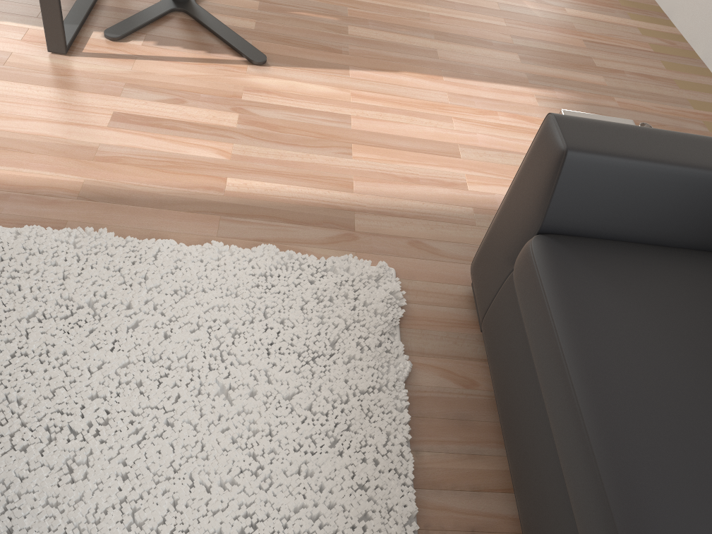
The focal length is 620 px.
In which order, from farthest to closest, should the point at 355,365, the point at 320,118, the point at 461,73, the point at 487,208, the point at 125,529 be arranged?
1. the point at 461,73
2. the point at 320,118
3. the point at 487,208
4. the point at 355,365
5. the point at 125,529

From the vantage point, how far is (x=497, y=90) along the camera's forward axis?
264 cm

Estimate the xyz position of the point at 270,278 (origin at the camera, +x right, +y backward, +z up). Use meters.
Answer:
(-0.23, -1.72, -0.03)

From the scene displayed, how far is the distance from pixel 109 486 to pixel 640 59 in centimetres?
305

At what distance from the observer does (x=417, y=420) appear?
1588 millimetres

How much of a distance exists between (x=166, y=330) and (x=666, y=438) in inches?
43.6

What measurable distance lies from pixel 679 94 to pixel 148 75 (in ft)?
8.04

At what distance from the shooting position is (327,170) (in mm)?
2097

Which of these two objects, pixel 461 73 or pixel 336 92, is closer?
pixel 336 92

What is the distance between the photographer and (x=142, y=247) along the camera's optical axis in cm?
171

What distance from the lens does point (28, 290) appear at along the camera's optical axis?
1555 mm

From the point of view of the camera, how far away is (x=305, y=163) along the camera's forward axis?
2098mm

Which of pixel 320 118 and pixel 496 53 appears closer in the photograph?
pixel 320 118

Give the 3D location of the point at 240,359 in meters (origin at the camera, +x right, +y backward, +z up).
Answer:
(-0.28, -1.56, -0.22)

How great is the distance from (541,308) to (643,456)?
0.33 metres

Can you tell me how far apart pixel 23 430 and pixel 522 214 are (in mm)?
1202

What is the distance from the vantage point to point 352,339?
1656mm

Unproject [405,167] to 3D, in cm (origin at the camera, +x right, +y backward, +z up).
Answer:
(18, -219, 35)

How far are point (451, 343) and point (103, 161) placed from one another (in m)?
1.20

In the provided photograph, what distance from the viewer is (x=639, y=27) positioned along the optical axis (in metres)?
3.36

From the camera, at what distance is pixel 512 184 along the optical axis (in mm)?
1574

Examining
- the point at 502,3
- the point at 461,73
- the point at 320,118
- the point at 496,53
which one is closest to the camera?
the point at 320,118

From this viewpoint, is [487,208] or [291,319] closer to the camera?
[291,319]
